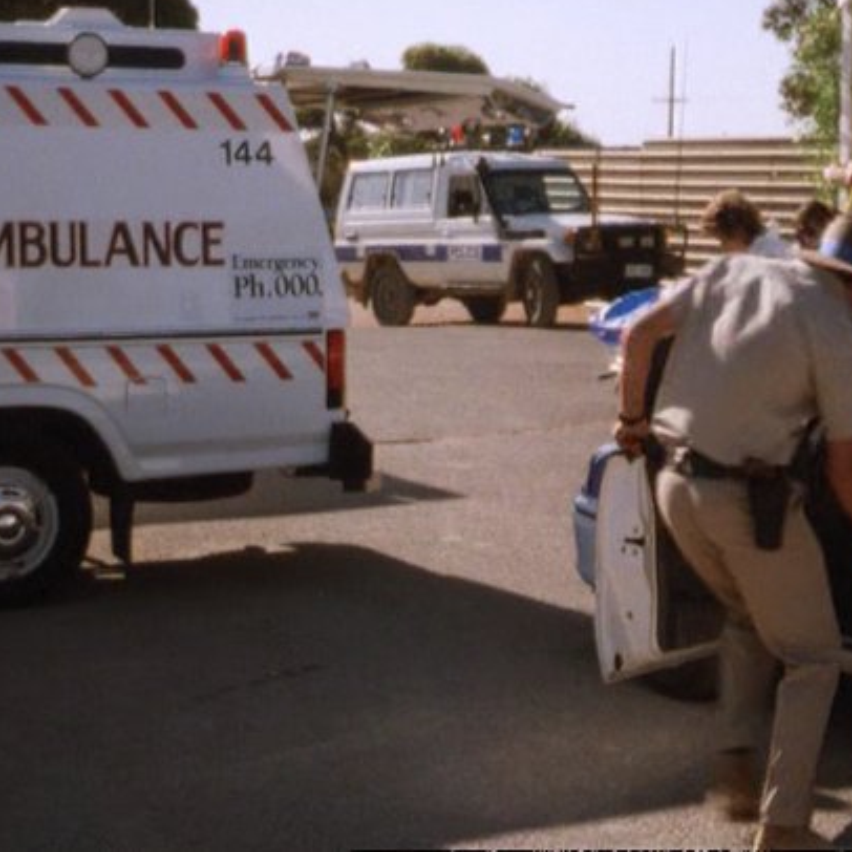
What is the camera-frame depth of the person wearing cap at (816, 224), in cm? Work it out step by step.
Opposite edges: (827, 203), (799, 248)
Physical size across the view ≈ 22.3 cm
Size in the image = √((827 - 799)² + (248 - 203)²) = 53 px
Focal length ≈ 1980 px
Distance from the camera = focal length · physical size / size in the image = 1980 · 22.3 / 53 = 833.1 cm
